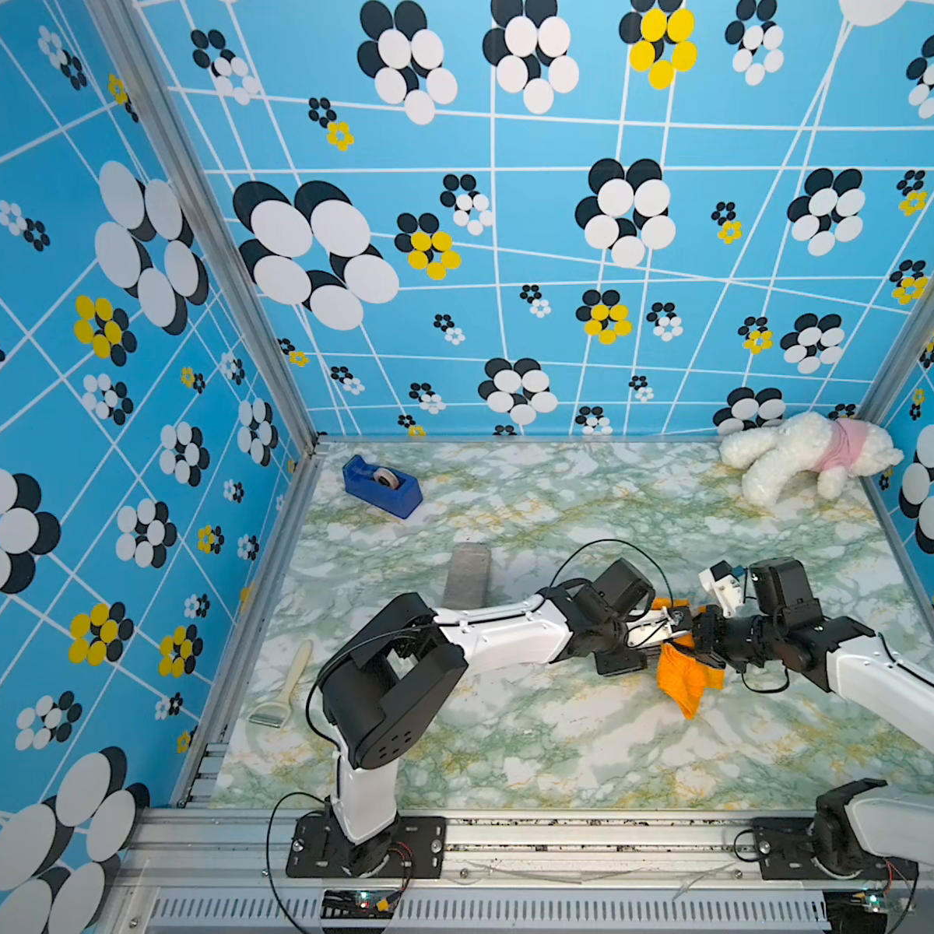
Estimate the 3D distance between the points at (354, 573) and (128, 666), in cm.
35.1
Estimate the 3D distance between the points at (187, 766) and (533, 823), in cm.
53.3
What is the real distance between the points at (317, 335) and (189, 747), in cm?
72.0
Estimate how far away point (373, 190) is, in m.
0.88
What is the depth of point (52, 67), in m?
0.63
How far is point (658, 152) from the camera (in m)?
0.84
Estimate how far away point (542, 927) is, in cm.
70.6
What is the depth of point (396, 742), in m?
0.49
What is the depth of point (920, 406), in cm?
106.4
